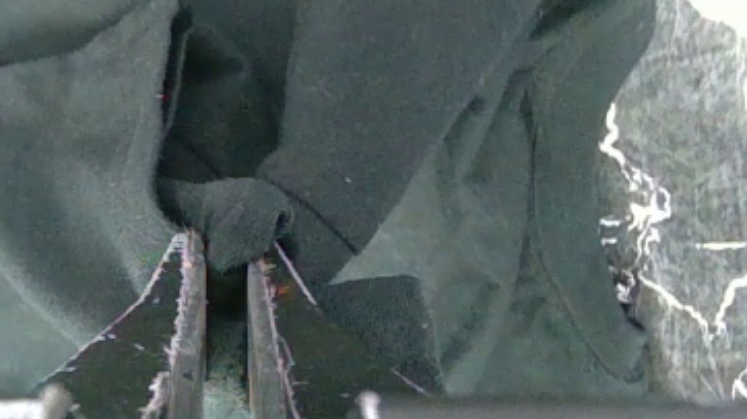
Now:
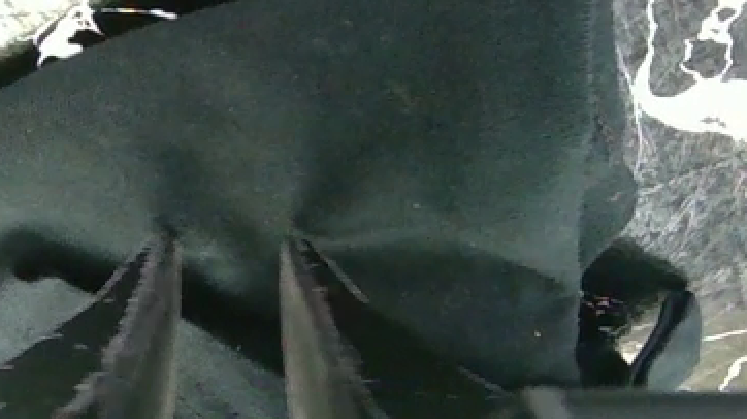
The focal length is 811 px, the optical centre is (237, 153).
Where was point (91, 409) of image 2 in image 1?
on the gripper
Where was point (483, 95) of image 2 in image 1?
out of view
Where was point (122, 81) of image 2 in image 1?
out of view
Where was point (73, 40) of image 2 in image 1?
out of view
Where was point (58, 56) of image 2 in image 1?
out of view
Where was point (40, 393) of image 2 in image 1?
on the gripper
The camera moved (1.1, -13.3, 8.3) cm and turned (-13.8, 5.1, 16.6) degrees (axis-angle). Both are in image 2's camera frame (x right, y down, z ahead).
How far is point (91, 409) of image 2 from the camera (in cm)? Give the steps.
Match in image 1: it moves with the camera, so can't triangulate
Estimated depth ≈ 7.5 cm
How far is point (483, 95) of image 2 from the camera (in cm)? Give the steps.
Match in image 1: out of view, so can't triangulate
Estimated depth ≈ 11.3 cm
